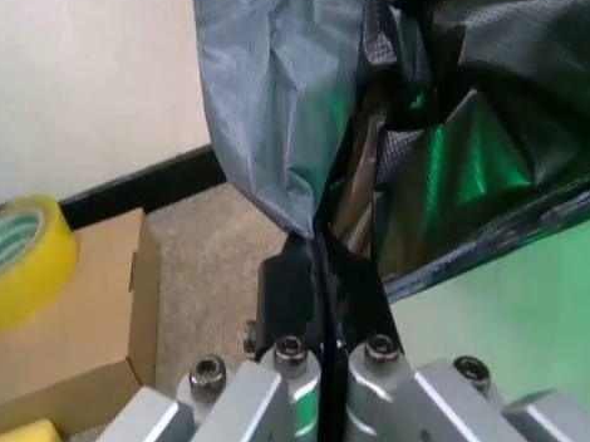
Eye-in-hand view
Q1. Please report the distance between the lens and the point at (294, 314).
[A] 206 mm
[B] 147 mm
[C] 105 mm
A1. C

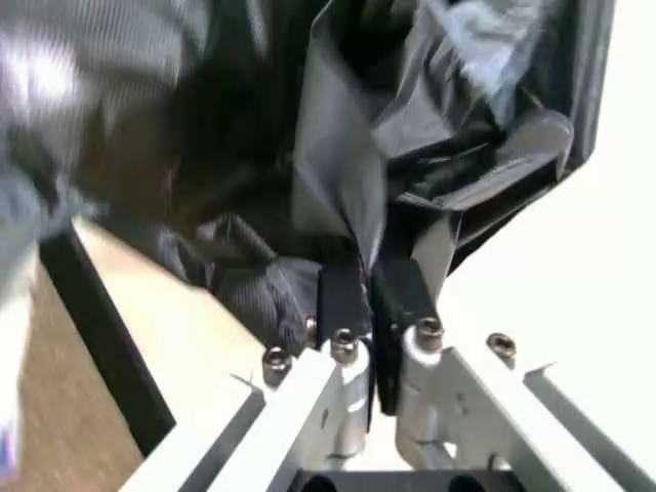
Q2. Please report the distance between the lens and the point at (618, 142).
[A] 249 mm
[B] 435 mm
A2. A

